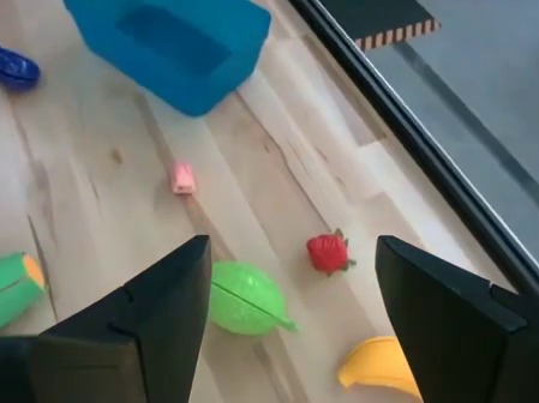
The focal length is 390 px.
**What's the distance to the red strawberry from the camera position? Use cm. Digits only.**
31.9

**From where this photo was taken, how far away is the teal-blue tupperware? Use cm. Digits only.**
45.6

**Tell me how wide the red strawberry is. Use cm. Digits only.**
3.3

**Range to the yellow banana? Use cm. Digits only.**
28.2

